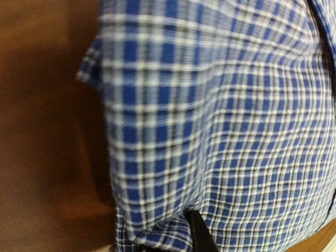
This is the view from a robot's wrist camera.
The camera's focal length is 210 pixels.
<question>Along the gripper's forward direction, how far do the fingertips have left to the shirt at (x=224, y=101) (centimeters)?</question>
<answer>2.6 centimeters</answer>
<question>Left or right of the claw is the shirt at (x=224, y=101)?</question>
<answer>Right</answer>
